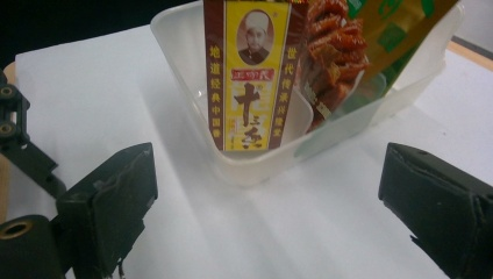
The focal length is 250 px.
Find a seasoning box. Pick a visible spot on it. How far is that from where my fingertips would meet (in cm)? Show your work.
Where the fingertips would meet: at (266, 153), depth ≈ 11.2 cm
Seasoning box: at (254, 28), depth ≈ 14.5 cm
Ahead = object depth − fingertip depth = 14.5 − 11.2 = 3.3 cm
Right of the fingertips ≈ -0.4 cm
Down from the fingertips ≈ -7.0 cm
Distance = √(ahead² + right² + down²) = √(3.3² + (-0.4)² + (-7.0)²) = 7.7 cm
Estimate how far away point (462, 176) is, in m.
0.067
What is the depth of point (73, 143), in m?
0.244
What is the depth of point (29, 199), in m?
0.208
